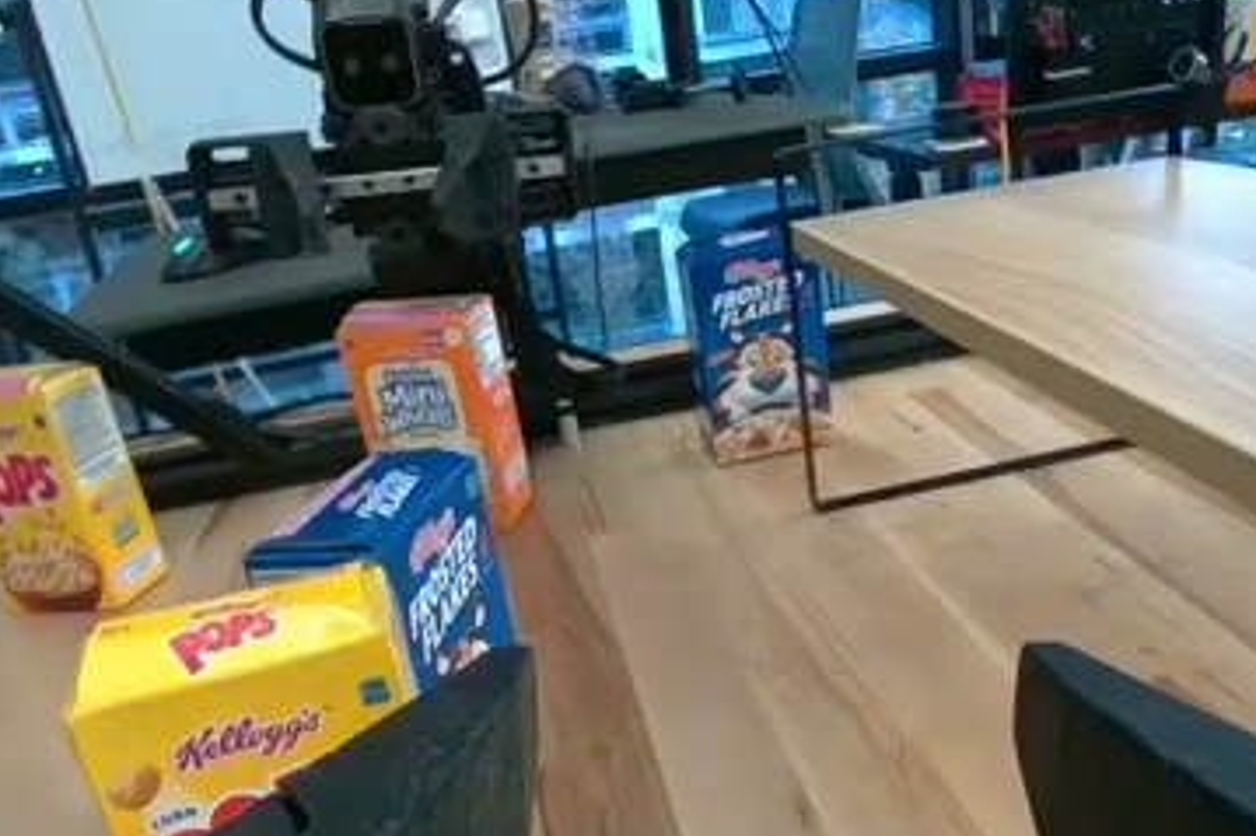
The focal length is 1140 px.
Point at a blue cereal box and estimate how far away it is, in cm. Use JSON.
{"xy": [736, 264], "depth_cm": 63.2}
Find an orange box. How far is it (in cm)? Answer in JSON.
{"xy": [425, 351], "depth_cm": 56.3}
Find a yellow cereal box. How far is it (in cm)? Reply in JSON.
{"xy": [26, 435], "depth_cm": 55.0}
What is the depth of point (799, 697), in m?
0.432
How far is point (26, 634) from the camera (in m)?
0.575
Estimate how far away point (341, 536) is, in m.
0.314
